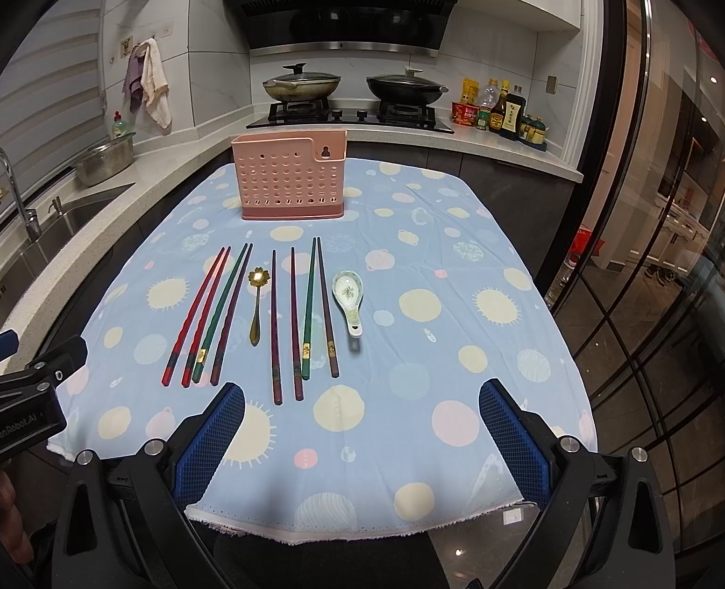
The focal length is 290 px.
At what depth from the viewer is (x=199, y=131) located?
79.6 cm

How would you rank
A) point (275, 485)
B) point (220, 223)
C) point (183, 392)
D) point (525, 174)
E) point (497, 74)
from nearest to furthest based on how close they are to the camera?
point (275, 485) → point (183, 392) → point (220, 223) → point (525, 174) → point (497, 74)

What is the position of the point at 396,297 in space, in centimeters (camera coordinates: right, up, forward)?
(4.2, -0.3, 35.2)

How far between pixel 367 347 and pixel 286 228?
264 millimetres

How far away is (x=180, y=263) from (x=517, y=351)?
482 millimetres

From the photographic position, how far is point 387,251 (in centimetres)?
42.1

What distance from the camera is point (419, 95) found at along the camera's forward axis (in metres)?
0.89

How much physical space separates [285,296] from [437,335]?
184mm

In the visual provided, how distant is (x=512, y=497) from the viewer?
0.18 metres

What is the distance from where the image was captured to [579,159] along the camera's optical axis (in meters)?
0.84

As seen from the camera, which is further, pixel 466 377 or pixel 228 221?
pixel 228 221

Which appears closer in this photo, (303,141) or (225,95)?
(303,141)

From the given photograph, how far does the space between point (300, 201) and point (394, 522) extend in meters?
0.46

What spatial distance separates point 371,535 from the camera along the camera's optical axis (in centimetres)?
16.2

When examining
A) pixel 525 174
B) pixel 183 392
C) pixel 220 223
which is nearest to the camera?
pixel 183 392

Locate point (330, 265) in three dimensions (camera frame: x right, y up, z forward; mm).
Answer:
(-44, 40, 392)

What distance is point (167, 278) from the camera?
0.35 meters

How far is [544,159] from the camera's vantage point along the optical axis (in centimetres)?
85.7

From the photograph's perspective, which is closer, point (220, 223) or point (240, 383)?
point (240, 383)

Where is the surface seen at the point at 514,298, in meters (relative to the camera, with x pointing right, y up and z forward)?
(0.213, -0.004, 0.368)

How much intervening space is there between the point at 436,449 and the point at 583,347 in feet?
3.44

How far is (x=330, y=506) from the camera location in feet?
0.58

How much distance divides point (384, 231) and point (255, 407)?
33.0 cm
